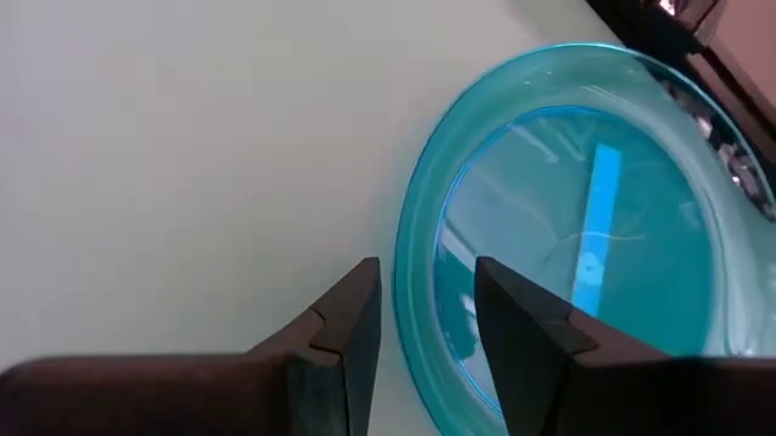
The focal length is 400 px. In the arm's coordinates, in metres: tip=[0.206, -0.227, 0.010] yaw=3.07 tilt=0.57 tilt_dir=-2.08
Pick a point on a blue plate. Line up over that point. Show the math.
Blue plate: pixel (575, 183)
Where the gripper would land: (411, 282)
Error right in the image ~ 0.060 m
Error up in the image ~ 0.034 m
Image right, in the arm's axes = (cos(yaw), sin(yaw)) = (cos(3.07), sin(3.07)) = (-0.997, 0.072)
Image up, in the arm's axes = (-sin(yaw), cos(yaw)) = (-0.072, -0.997)
Move = error right * image right + error up * image up = 0.060 * (-0.997, 0.072) + 0.034 * (-0.072, -0.997) = (-0.062, -0.030) m
Goal = tip + move = (0.206, -0.227) + (-0.062, -0.030) = (0.144, -0.257) m
Length of the move = sqrt((-0.062)**2 + (-0.030)**2) = 0.069 m
Lined up before the move (within 0.02 m)? 0.069 >= 0.02, so no
